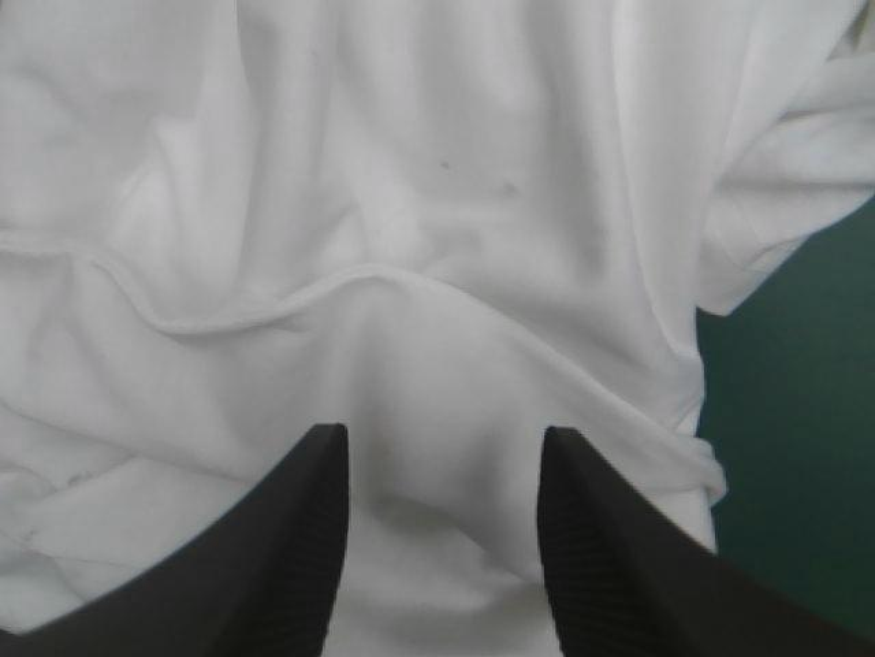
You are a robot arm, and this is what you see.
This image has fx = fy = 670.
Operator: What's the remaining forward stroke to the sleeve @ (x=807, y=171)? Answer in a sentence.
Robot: That'd be 48 mm.
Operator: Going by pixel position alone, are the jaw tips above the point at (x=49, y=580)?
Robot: Yes.
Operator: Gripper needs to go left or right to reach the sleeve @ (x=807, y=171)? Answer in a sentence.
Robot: For the sleeve @ (x=807, y=171), it's right.
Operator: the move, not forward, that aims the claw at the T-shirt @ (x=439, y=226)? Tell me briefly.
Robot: 1 mm to the left and 30 mm up, roughly.
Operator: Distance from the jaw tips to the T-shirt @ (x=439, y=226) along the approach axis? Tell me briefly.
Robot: 62 mm.
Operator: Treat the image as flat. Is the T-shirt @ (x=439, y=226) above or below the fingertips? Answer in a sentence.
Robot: The T-shirt @ (x=439, y=226) appears above the fingertips in the image.
